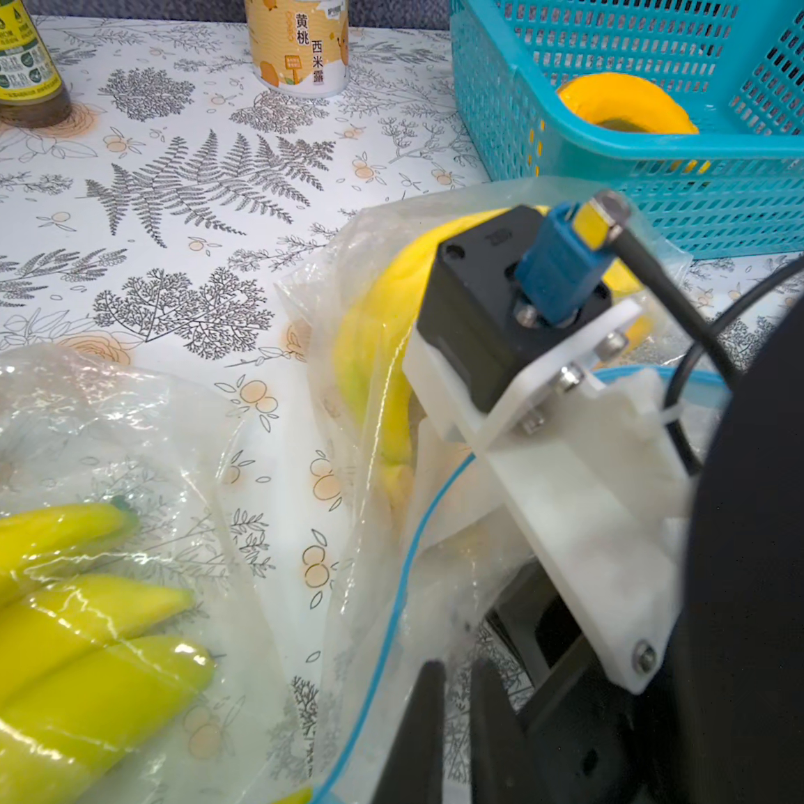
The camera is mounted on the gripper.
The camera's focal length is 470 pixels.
Compared with the fingertips, the can sits off to the side by 10.8 cm left.
To be in line with the bottle, the fingertips should slide 25.2 cm left.
Projected onto the approach axis, the distance from the fingertips to the can comes to 34.9 cm.
The approach depth from the fingertips to the bottle is about 26.0 cm.
